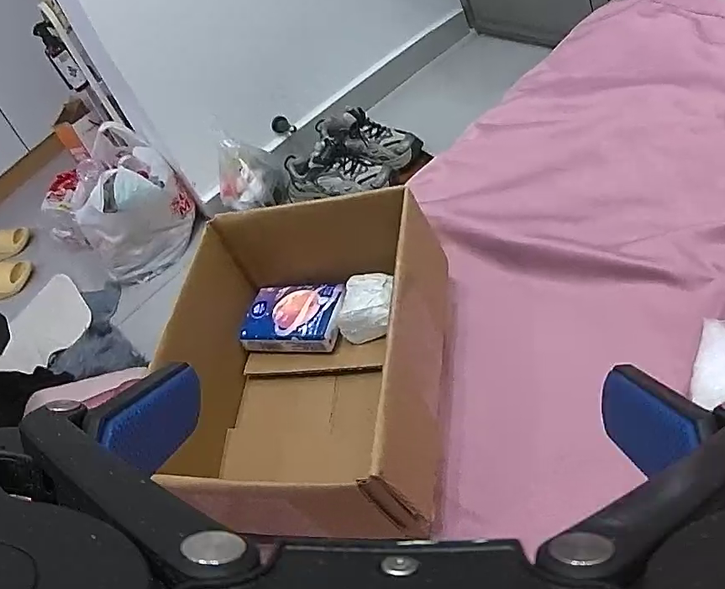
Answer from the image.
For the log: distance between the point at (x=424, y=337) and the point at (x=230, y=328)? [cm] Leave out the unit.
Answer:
15.9
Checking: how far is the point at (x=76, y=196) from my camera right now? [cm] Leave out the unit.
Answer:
136.9
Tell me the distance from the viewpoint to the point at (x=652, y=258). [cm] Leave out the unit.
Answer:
38.6
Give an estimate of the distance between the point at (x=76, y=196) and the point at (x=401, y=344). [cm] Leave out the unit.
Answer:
127.9
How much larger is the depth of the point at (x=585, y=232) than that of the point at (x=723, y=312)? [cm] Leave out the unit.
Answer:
8.4
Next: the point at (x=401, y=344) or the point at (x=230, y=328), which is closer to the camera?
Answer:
point at (x=401, y=344)
